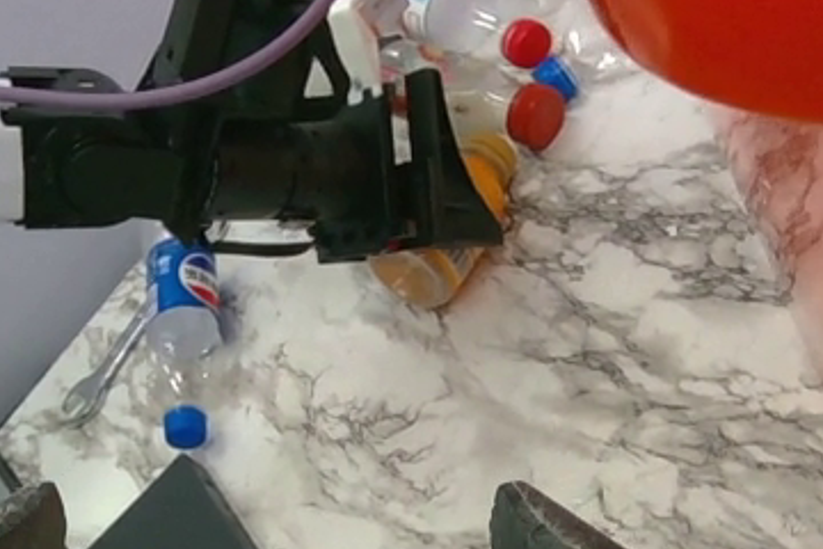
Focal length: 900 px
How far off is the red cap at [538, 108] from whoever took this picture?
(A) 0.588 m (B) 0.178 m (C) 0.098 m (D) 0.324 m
A
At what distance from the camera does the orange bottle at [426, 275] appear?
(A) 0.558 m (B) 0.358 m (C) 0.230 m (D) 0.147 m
A
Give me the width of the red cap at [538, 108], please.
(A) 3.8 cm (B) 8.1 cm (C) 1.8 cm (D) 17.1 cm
A
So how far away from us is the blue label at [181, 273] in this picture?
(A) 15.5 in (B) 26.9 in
B
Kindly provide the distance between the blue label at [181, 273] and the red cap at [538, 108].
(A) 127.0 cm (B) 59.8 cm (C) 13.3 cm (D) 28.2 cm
D
